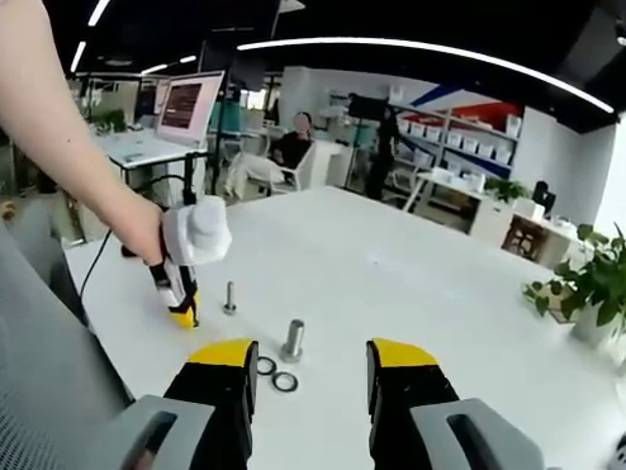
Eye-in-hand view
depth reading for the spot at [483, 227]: 239.0 centimeters.
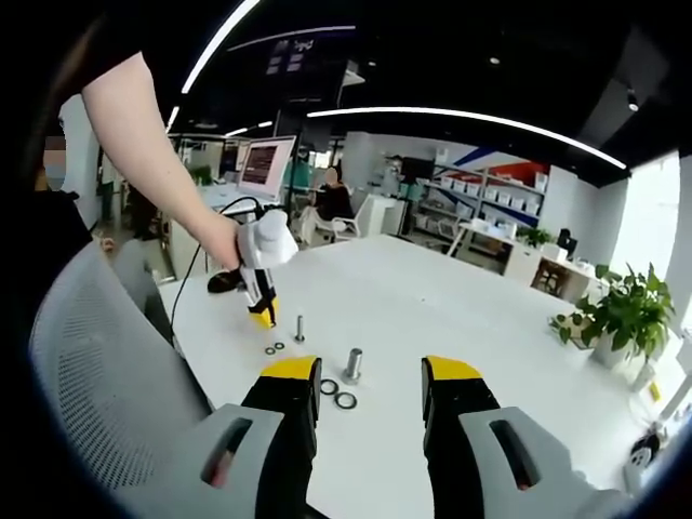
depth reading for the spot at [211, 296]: 46.4 centimeters.
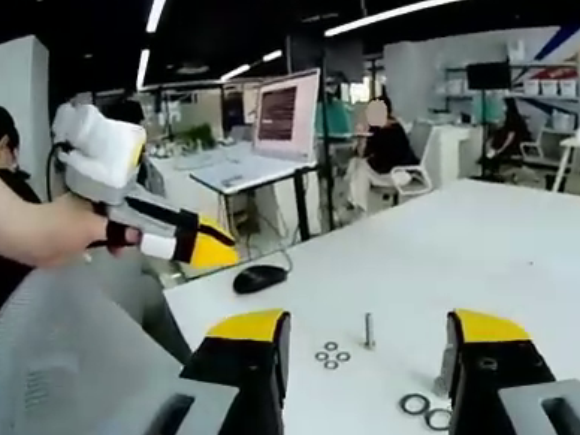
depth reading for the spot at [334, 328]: 46.1 centimeters.
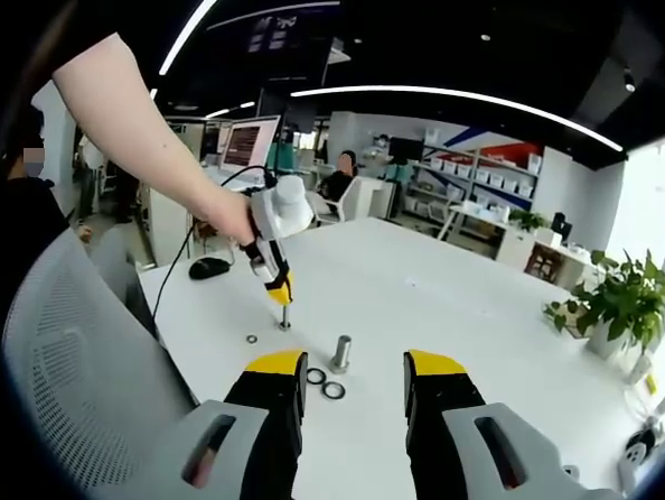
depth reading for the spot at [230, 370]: 30.0 centimeters.
